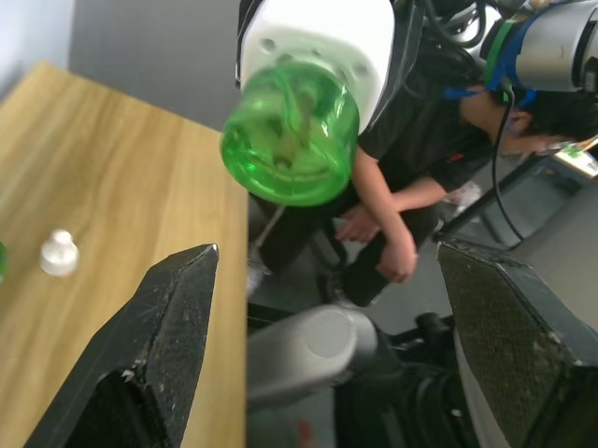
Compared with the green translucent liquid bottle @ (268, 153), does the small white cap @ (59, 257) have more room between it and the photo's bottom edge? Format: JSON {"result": "no"}
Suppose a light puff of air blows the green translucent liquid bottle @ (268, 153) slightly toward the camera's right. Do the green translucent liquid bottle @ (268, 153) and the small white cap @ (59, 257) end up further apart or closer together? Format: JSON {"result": "further apart"}
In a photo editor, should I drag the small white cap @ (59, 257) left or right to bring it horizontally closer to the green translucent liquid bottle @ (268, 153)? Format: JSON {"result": "right"}
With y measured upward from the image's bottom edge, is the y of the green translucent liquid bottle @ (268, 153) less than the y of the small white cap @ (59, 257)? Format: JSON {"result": "no"}
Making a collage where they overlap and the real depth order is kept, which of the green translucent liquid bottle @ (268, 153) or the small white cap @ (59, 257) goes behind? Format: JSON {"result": "the small white cap"}
